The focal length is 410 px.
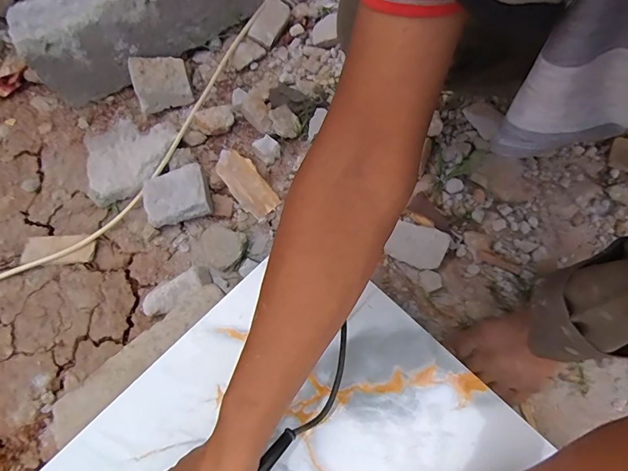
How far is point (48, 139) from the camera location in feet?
2.616

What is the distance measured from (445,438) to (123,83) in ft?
2.738

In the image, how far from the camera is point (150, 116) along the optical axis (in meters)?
0.795

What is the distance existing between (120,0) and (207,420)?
708 mm

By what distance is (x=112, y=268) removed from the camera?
0.664 metres

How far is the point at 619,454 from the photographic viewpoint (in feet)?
0.872

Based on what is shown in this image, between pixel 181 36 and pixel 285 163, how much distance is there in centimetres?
34.4

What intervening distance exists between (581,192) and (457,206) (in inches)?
6.83

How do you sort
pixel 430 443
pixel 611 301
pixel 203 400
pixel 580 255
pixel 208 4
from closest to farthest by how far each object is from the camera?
pixel 611 301, pixel 430 443, pixel 203 400, pixel 580 255, pixel 208 4

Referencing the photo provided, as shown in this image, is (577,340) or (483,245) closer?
(577,340)

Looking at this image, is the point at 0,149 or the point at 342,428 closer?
the point at 342,428

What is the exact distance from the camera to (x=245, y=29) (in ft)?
2.628

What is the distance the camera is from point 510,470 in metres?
0.385

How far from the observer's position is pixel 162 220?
0.649 m

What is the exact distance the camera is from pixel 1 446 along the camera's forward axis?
56.6 centimetres

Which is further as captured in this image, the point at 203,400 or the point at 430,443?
the point at 203,400

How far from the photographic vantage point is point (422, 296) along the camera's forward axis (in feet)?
1.951

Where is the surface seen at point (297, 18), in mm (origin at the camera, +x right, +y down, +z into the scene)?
(-34, -457, 840)

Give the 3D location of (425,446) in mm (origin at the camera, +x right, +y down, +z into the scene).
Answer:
(112, 210, 411)

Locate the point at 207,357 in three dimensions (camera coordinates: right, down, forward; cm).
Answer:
(-12.1, 13.9, 47.4)

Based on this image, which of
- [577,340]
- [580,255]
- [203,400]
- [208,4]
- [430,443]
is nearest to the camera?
[577,340]

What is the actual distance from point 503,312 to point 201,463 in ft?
1.389

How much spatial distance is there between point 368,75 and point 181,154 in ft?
1.793
